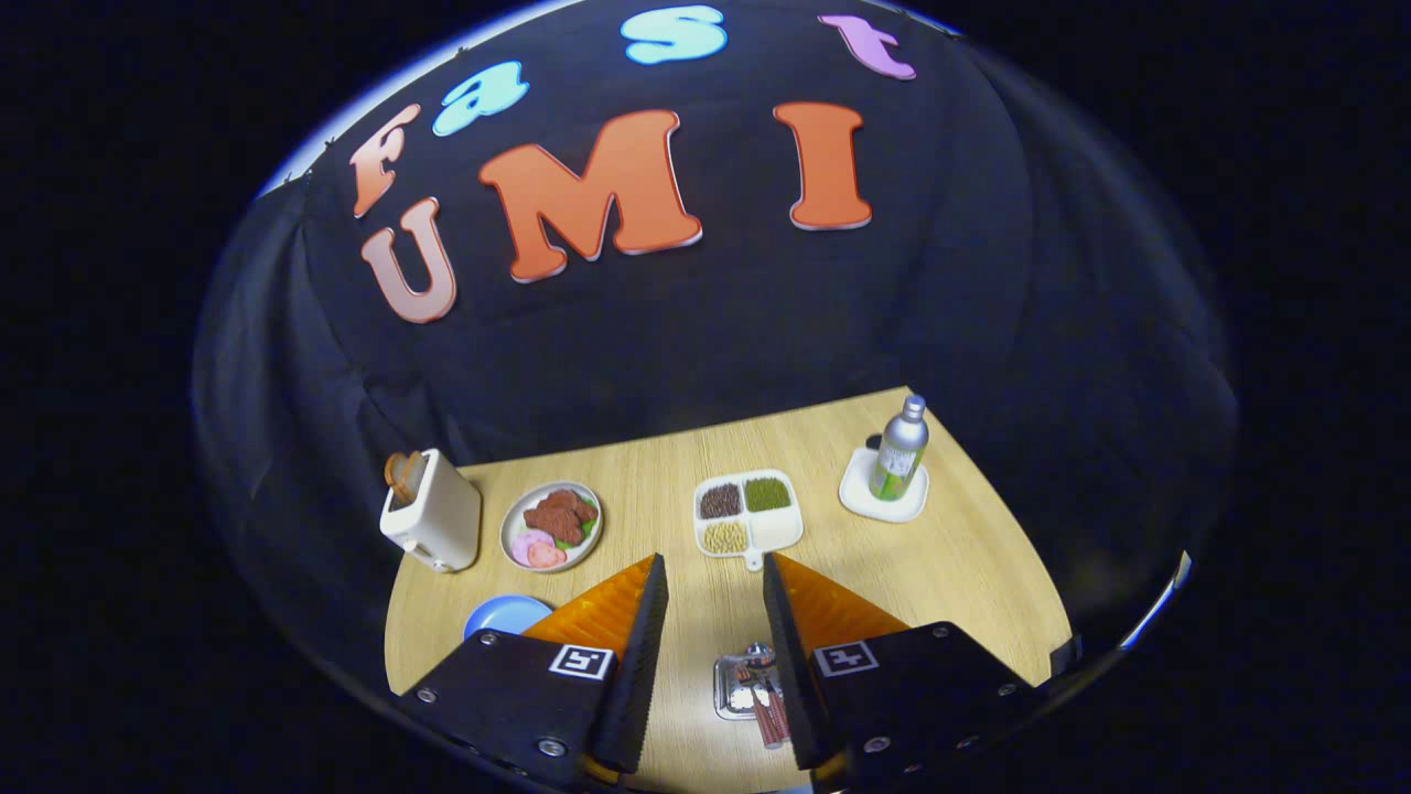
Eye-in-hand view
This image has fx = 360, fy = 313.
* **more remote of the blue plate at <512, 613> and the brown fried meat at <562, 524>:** the brown fried meat
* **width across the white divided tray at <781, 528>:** 6.0 in
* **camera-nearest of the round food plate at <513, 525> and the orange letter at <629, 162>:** the orange letter
